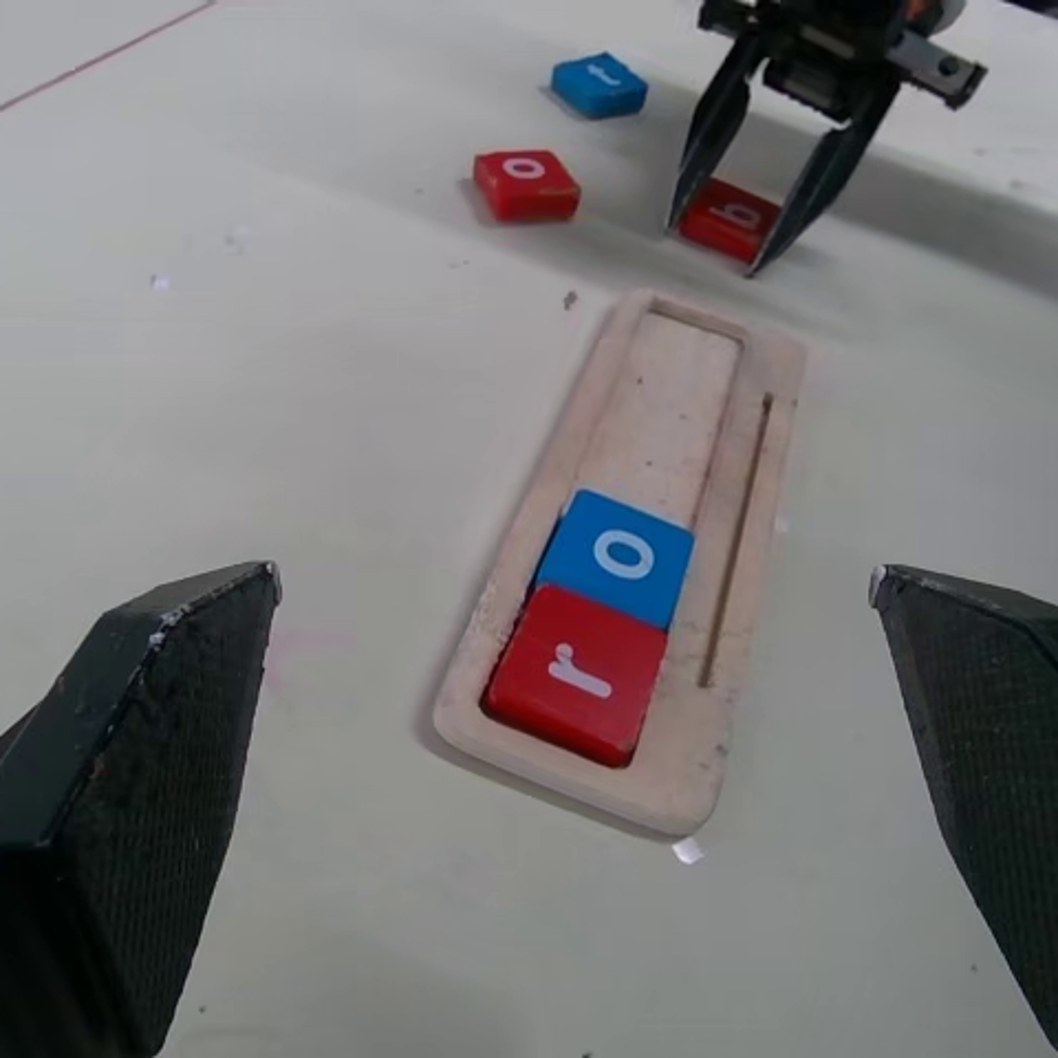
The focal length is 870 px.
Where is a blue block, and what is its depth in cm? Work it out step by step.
Position in the image: (602, 84)
Endpoints: (552, 93), (644, 81)
Span in pixels = sqrt((644 - 552)^2 + (93 - 81)^2) = 93 px
Physical span: about 3.8 cm
Distance = focal length * physical span / span in pixels = 870 * 3.8 / 93 = 35.5 cm
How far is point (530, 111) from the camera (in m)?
0.343
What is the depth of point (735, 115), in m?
0.293
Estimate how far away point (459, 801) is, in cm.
16.5
